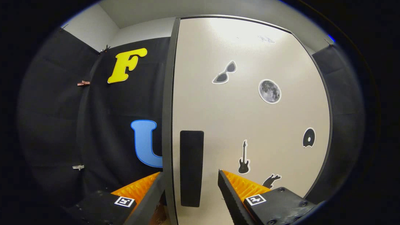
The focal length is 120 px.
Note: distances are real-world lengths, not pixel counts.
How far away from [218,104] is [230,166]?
0.107 m

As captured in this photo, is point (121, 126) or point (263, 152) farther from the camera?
point (121, 126)

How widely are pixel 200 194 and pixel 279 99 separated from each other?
0.220 metres

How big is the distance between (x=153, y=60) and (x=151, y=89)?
23.9 centimetres

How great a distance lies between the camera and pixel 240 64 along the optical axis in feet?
0.603

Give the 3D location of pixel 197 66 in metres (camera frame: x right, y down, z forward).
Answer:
(-0.004, -0.087, 0.185)

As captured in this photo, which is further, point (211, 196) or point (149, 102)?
point (149, 102)

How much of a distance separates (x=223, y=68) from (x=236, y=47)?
71 millimetres

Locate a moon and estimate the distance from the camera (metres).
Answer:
[269, 91], 0.174 metres

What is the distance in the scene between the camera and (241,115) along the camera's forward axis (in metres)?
0.169

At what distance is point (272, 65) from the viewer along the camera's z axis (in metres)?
0.182

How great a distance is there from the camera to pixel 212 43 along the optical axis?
19.5 centimetres

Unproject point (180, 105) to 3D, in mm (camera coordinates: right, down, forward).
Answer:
(-28, -13, 174)

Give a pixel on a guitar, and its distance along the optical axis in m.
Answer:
(243, 157), 0.157 m

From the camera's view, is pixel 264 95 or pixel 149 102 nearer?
pixel 264 95

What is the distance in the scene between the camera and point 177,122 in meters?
0.169

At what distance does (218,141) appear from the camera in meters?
0.163

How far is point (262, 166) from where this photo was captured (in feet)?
0.504

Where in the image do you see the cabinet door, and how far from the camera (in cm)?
(246,123), 16.6 cm

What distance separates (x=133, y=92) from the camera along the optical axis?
2.024ft
